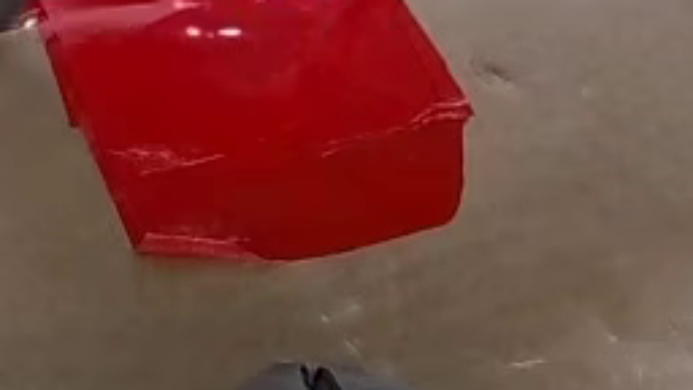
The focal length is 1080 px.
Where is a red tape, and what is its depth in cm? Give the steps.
Pixel: (269, 109)
Opposite edges: (91, 146), (442, 62)
Span in pixels = sqrt((442 - 91)^2 + (146 - 62)^2) = 361 px
True span: about 4.5 cm
Distance = focal length * true span / span in pixels = 1080 * 4.5 / 361 = 13.5 cm
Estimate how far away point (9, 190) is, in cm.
12.2
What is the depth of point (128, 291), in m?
0.115
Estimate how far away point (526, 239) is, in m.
0.124
